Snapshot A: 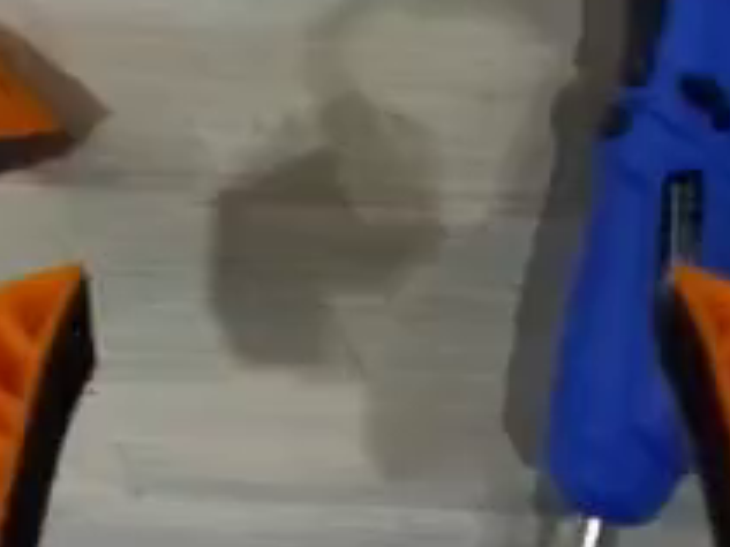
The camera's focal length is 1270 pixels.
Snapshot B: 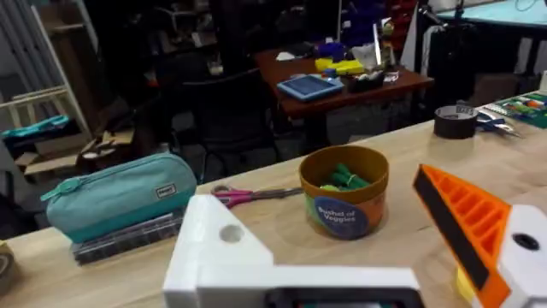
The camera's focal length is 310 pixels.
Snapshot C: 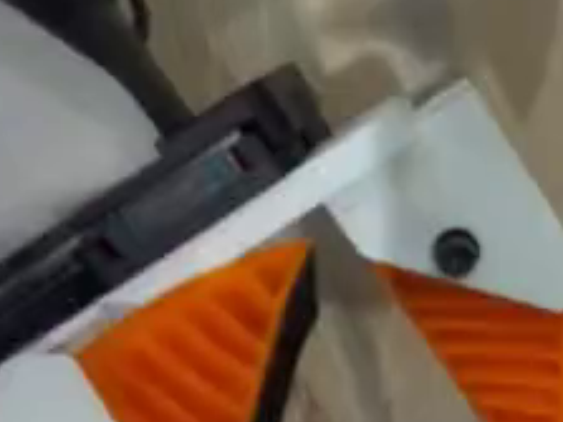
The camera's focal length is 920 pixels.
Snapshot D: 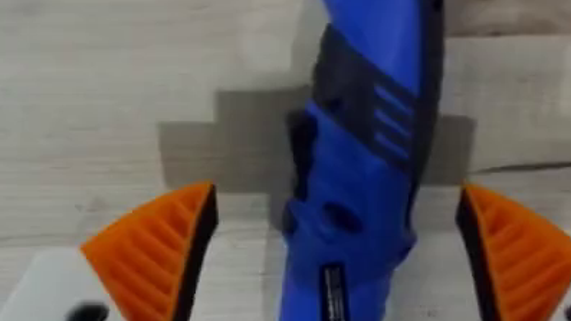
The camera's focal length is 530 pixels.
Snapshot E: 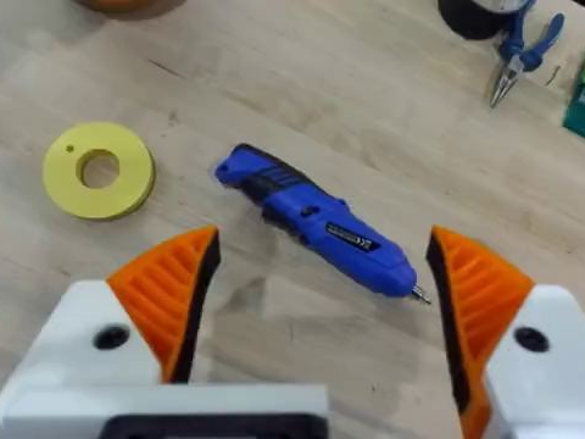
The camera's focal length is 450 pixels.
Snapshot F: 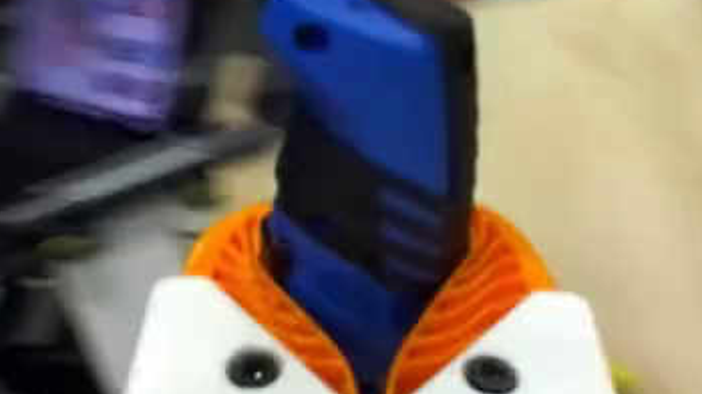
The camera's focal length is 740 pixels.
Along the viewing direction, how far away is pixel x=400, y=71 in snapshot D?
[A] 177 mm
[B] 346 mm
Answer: [A]
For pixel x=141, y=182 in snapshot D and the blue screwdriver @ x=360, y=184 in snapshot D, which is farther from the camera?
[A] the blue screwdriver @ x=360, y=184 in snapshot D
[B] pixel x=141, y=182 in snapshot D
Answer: [B]
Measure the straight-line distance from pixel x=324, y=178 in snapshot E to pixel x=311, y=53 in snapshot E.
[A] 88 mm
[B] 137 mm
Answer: [B]
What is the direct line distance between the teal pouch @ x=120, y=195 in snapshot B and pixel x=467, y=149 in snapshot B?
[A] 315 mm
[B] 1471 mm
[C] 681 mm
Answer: [C]
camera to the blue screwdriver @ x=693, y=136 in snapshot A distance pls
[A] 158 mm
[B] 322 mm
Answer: [B]
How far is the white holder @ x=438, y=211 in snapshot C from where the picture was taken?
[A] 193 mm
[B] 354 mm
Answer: [A]
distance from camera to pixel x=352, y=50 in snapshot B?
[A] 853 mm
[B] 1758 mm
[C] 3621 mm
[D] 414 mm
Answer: [B]
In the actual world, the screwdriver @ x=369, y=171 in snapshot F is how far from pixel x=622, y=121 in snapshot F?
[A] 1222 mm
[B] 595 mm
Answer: [B]
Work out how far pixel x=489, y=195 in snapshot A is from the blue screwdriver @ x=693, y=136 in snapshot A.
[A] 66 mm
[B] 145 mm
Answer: [A]
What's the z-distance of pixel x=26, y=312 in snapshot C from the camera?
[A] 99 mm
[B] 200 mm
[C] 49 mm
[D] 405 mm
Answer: [B]
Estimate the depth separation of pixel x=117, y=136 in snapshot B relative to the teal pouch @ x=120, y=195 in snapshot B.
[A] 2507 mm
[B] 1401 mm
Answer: [A]
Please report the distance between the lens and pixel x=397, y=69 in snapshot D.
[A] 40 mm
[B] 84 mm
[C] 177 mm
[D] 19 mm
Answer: [C]
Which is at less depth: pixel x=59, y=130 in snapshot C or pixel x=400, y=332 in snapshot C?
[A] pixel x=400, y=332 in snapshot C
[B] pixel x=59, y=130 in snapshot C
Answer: [B]
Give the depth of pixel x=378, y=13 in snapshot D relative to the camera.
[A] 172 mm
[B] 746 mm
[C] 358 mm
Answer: [A]
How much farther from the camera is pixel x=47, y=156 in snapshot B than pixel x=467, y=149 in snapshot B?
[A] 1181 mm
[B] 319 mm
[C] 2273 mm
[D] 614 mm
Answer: [C]
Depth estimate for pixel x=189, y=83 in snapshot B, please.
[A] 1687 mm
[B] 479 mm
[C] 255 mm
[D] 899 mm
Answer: [A]
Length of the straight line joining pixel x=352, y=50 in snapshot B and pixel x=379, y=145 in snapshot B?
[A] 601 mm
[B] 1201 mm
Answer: [B]
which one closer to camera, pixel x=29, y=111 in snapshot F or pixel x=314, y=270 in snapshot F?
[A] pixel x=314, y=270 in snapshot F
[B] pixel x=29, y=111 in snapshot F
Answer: [A]
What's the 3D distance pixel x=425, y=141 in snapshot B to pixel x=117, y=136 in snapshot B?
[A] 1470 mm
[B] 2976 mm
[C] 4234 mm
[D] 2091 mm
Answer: [B]
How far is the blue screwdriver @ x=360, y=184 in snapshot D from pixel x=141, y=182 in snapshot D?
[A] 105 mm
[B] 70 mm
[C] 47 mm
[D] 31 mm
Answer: [A]
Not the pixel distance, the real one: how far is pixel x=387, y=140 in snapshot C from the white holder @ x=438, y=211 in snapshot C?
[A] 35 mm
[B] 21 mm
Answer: [B]
